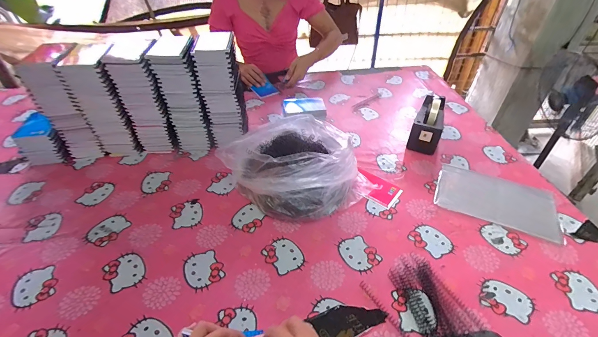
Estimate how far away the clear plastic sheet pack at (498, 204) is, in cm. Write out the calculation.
Endpoints: (437, 183), (560, 223)
Physical size ≈ 31.5 cm
Apparent size = √((560 − 437)² + (223 − 183)²) = 129 px
Focal length ≈ 300 px
Distance = focal length × physical size ÷ apparent size = 300 × 31.5 ÷ 129 = 73.3 cm
